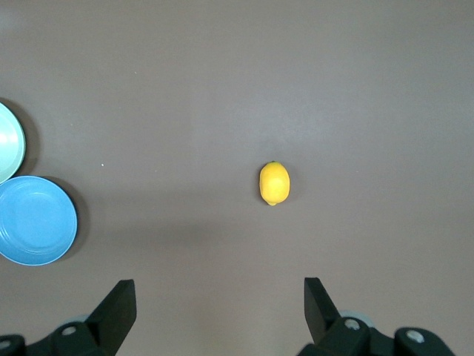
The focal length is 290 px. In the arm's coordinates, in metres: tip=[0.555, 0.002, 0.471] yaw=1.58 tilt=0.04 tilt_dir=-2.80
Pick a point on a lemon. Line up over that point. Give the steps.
Lemon: at (274, 174)
Spot straight below the gripper: (234, 189)
Error right in the picture ≈ 0.081 m
Error up in the picture ≈ 0.034 m
Picture right, in the arm's axes = (cos(yaw), sin(yaw)) = (cos(1.58), sin(1.58)) = (-0.009, 1.000)
Picture up, in the arm's axes = (-sin(yaw), cos(yaw)) = (-1.000, -0.009)
Move = error right × picture right + error up × picture up = 0.081 × (-0.009, 1.000) + 0.034 × (-1.000, -0.009) = (-0.035, 0.081) m
Goal = tip + move = (0.555, 0.002) + (-0.035, 0.081) = (0.520, 0.083) m
Distance to move = √((-0.035)² + 0.081²) = 0.088 m
Lined up before the move (within 0.02 m)? 0.088 ≥ 0.02, so no
